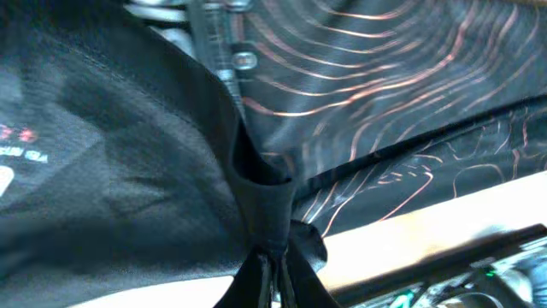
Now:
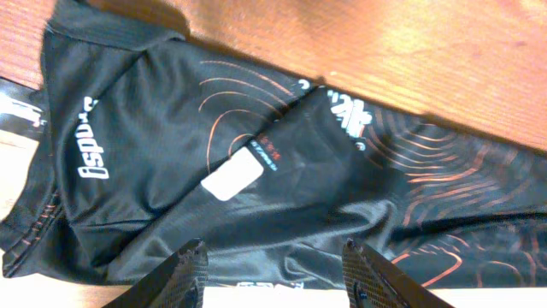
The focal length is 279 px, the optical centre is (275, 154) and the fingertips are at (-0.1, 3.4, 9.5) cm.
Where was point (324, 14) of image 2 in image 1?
out of view
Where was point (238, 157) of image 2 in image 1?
out of view
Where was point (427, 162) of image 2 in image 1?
[373, 62]
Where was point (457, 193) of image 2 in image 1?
[426, 99]
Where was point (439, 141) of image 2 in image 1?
[391, 18]
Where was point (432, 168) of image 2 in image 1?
[383, 69]
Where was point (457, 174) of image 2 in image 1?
[426, 70]
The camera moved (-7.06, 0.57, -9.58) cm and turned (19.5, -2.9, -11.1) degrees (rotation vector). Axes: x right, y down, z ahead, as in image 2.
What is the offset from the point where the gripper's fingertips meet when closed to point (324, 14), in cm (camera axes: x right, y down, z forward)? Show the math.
Same point in image 1: out of view, so can't triangulate
Depth ≈ 18.1 cm
Right of the camera = (x − centre x) × depth ÷ focal length = (324 − 275) × 18.1 ÷ 279 = 3.2 cm
Down from the camera = (y − centre y) × depth ÷ focal length = (14 − 154) × 18.1 ÷ 279 = -9.1 cm
From the fingertips = (right, down, depth) − fingertips = (3.2, -9.1, 18.1) − (-0.1, 3.4, 9.5) = (3.3, -12.5, 8.6) cm
Between the fingers? no
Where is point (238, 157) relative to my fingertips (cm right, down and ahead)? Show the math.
Same point in image 1: out of view, so can't triangulate
Depth ≈ 16.0 cm
Right of the camera = (x − centre x) × depth ÷ focal length = (238 − 275) × 16.0 ÷ 279 = -2.1 cm
Down from the camera = (y − centre y) × depth ÷ focal length = (157 − 154) × 16.0 ÷ 279 = 0.2 cm
From the fingertips = (right, down, depth) − fingertips = (-2.1, 0.2, 16.0) − (-0.1, 3.4, 9.5) = (-2.0, -3.2, 6.5) cm
Between the fingers? no
